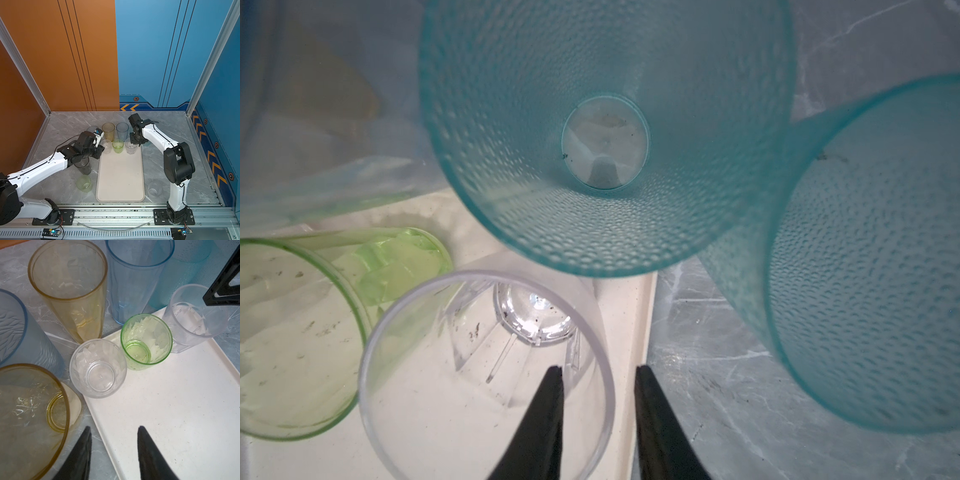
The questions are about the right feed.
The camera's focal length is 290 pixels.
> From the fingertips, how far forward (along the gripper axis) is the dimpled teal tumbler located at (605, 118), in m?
0.116 metres more.
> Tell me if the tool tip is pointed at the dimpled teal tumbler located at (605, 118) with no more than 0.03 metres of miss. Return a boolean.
False
